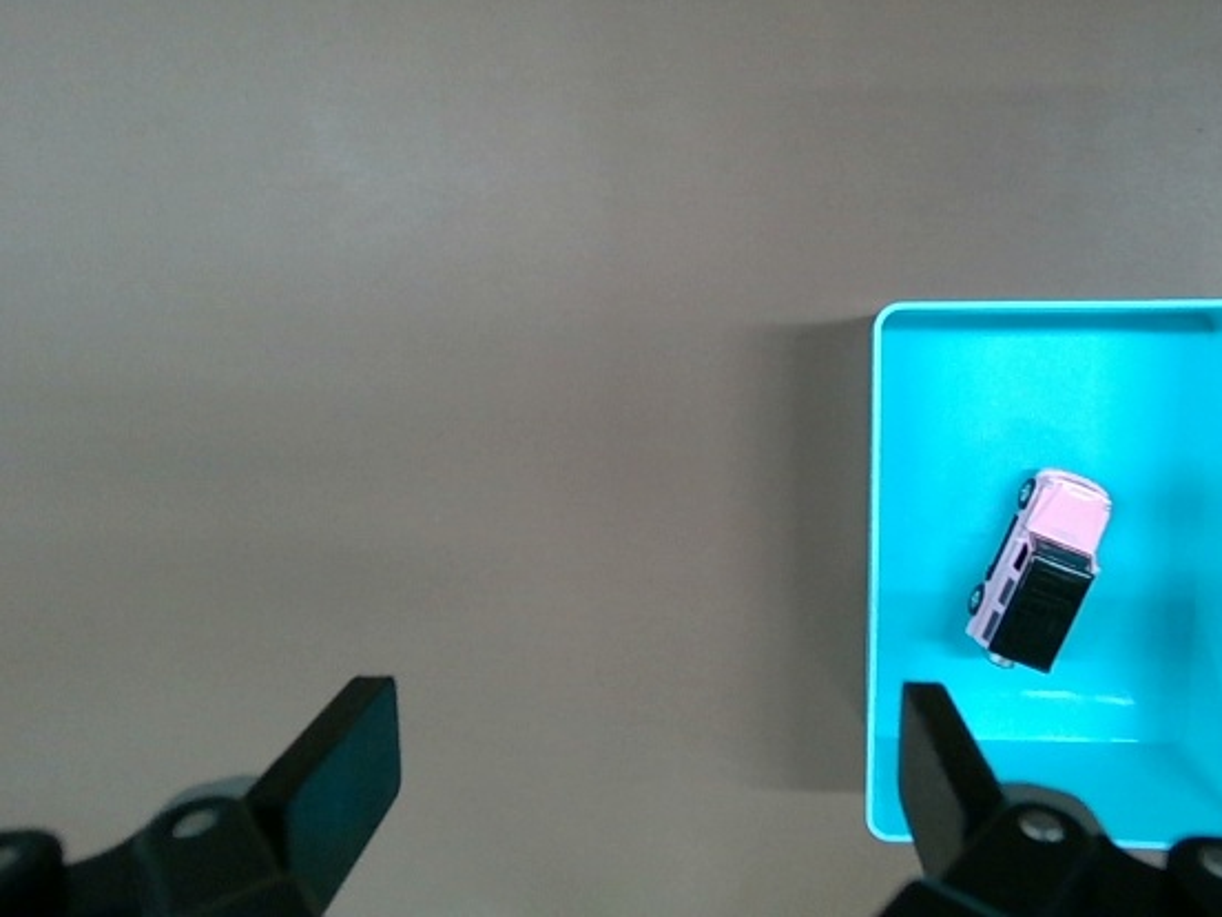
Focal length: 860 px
true width of the pink jeep toy at (1026, 601):
57 mm
the pink jeep toy at (1026, 601) actual length:
129 mm
camera-to-teal bin at (1183, 406) distance:
563 mm
distance from the teal bin at (1183, 406) to the pink jeep toy at (1026, 601):
170 mm
